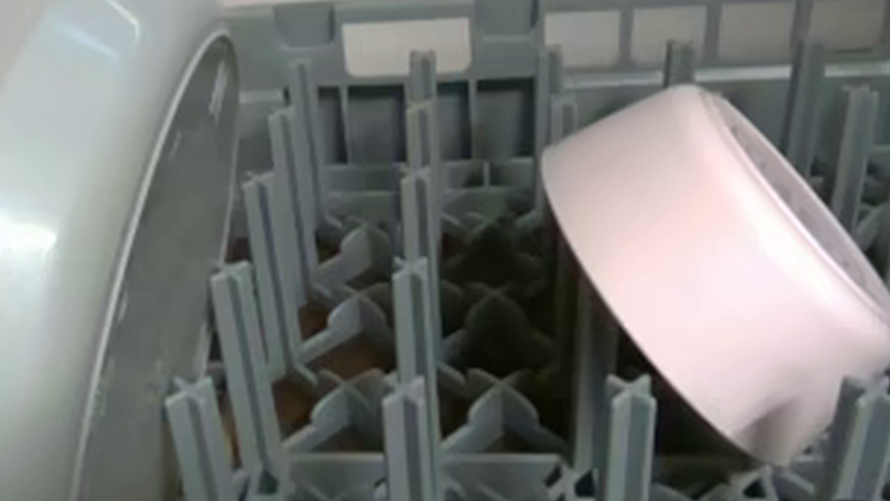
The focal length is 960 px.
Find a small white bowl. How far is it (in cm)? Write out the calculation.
Pixel: (738, 284)
Opposite edges: (603, 120), (834, 402)
Apparent span = √((834 − 603)² + (402 − 120)²) = 365 px
Actual span ≈ 10.3 cm
Distance = focal length × actual span / apparent span = 960 × 10.3 / 365 = 27.1 cm
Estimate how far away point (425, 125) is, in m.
0.46
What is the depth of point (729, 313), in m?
0.25
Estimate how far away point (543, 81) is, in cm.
47.0
